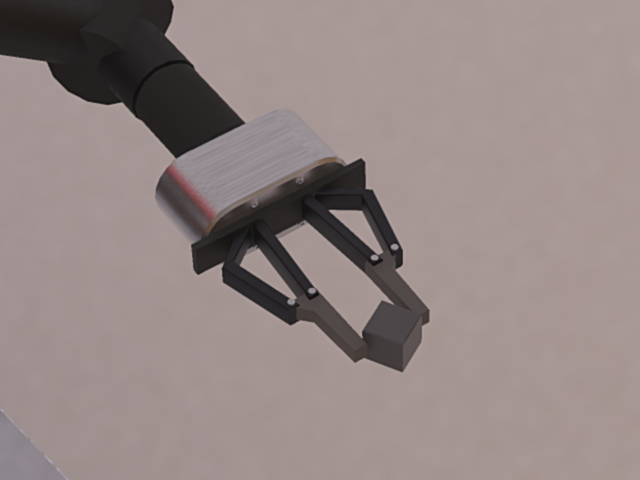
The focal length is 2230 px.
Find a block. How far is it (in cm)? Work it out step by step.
Position in the image: (392, 335)
Opposite edges: (381, 364), (402, 308)
Apparent size = sqrt((402 - 381)^2 + (364 - 308)^2) = 60 px
True size: about 3.6 cm
Depth = focal length * true size / apparent size = 2230 * 3.6 / 60 = 133.8 cm
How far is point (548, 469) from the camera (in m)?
2.284
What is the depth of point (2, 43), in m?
1.435
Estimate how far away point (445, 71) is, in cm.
269.1
